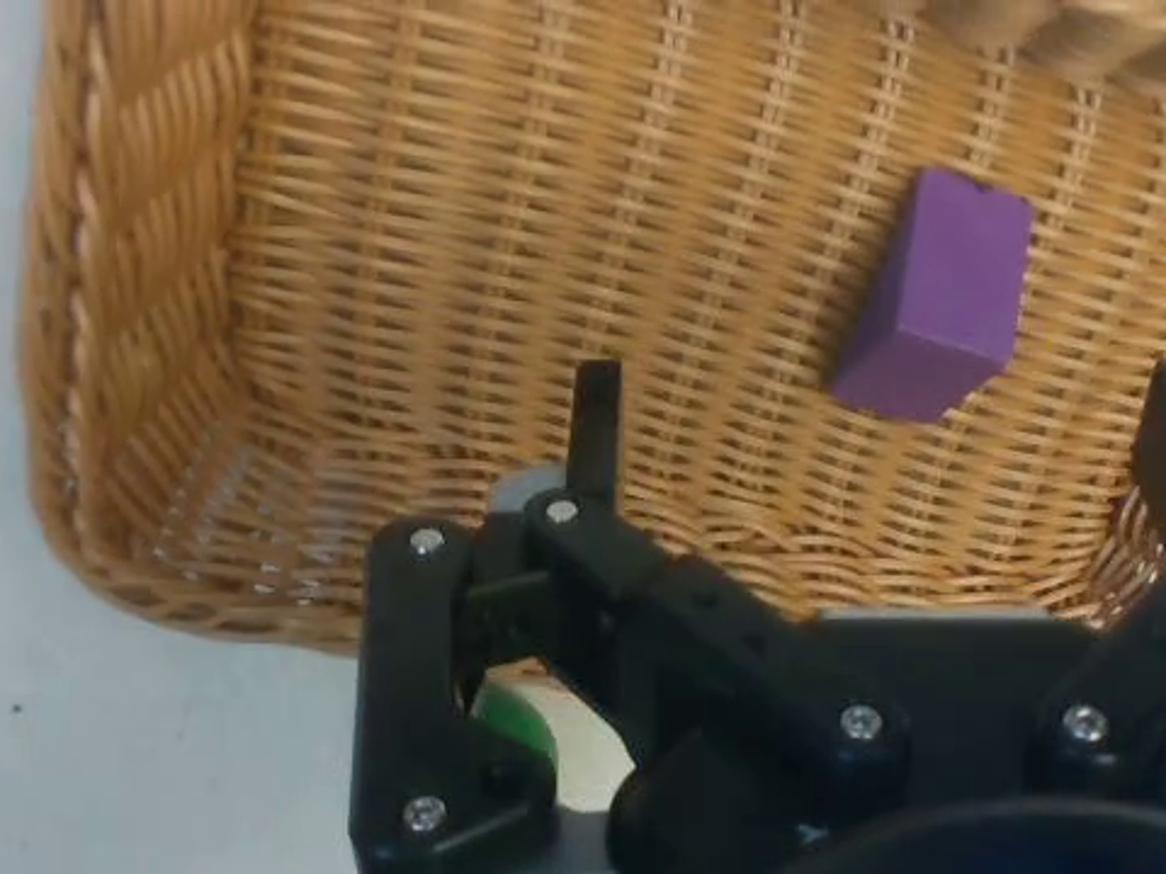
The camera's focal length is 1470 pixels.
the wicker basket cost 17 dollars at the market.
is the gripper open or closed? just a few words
it's wide open
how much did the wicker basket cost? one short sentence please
the basket cost 17 dollars.
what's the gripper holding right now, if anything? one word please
nothing
Edge to edge, how wide is the block @ column 936, row 290, in metres? Tell me briefly.
It measures about 0.036 meters.
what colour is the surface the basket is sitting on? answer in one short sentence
the surface is a pale grey-white.
